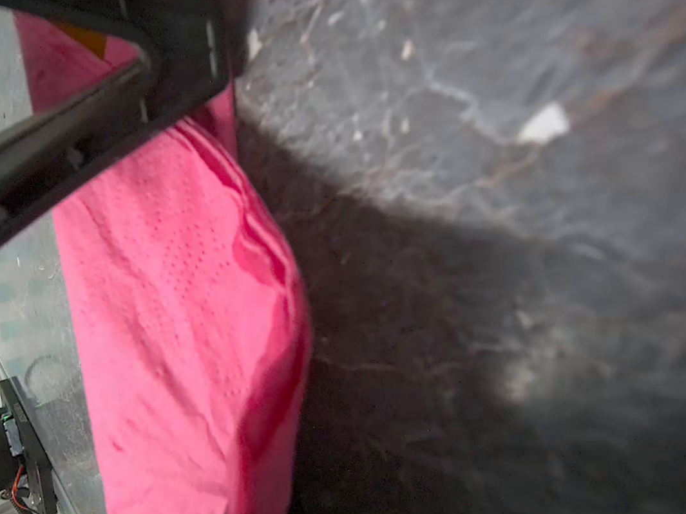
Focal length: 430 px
Is the point at <250, 90> more distant from the camera than 4 cm? Yes or no? Yes
Tell me how far into the scene the point at <38, 212> sits, measured from the camera. Answer in a sentence. Seen from the camera, the point at <38, 212> lies at a depth of 6.7 cm.
The point at <602, 434> closer than 2.9 cm to the lens? Yes or no? No
Give the depth of the point at <359, 11> relative to the camera. Answer in a sentence. From the lens, the point at <359, 11> is about 6.3 cm away.
How far away does the point at <312, 123> sit from the point where this was shot? Answer in a sentence. From where the picture was taken, the point at <312, 123> is about 7.3 cm away.
What is the depth value of the point at <153, 124>? Answer in a sentence. The point at <153, 124> sits 7.3 cm from the camera.
The point at <435, 285> is less than 2.6 cm from camera, true? Yes or no? No
